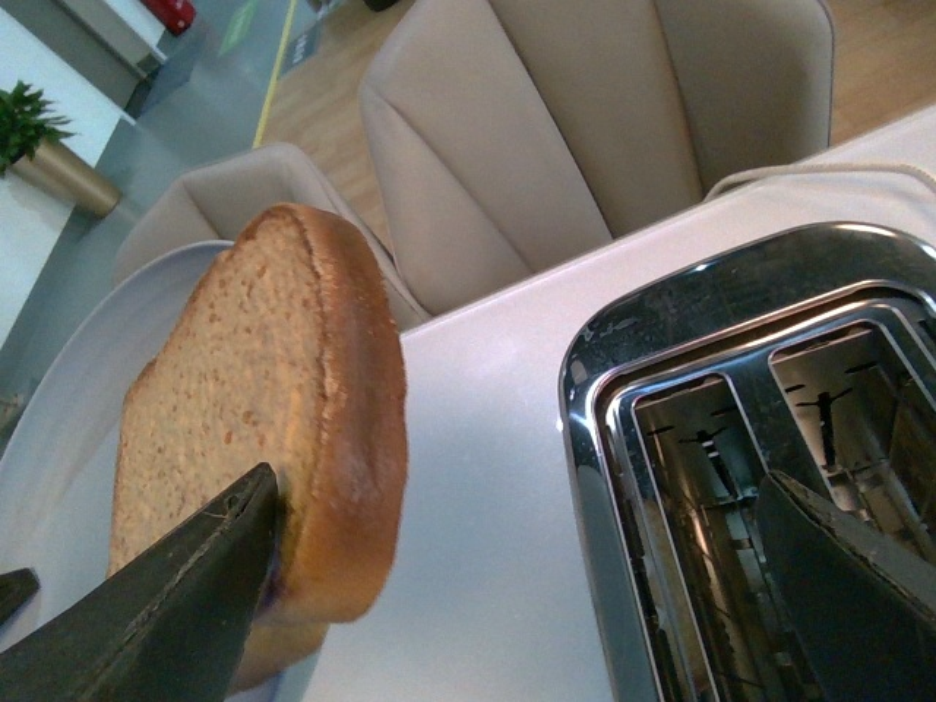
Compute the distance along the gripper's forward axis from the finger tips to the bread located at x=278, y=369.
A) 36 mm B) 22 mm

B

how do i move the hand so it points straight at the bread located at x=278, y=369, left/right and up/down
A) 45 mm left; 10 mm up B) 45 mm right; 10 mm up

A

